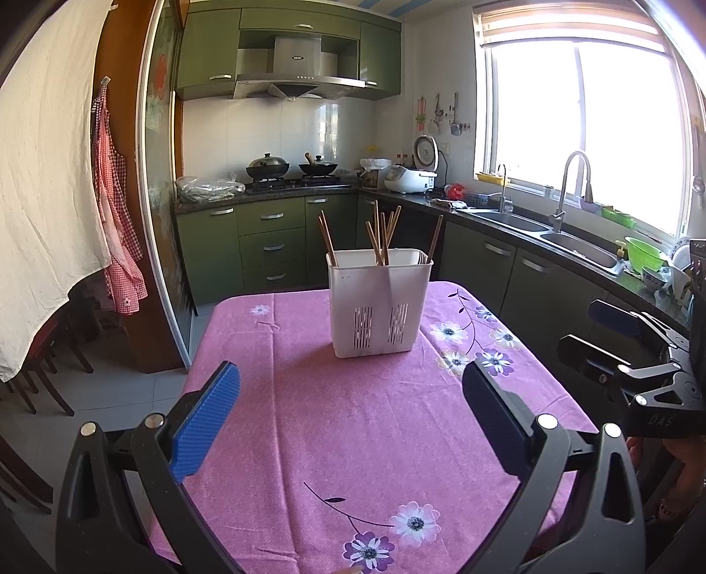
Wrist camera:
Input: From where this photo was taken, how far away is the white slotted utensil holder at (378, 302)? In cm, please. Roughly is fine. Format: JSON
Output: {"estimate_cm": 37}
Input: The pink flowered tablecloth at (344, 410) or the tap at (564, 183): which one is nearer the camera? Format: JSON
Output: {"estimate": "pink flowered tablecloth"}
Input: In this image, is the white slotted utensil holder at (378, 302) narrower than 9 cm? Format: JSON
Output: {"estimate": false}
